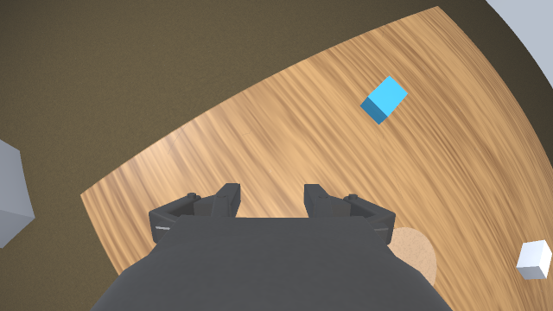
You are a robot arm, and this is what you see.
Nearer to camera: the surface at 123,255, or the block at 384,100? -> the surface at 123,255
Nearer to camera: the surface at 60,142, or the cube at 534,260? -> the cube at 534,260
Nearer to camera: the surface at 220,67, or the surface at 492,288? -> the surface at 492,288
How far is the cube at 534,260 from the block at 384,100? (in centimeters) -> 34.3 centimetres
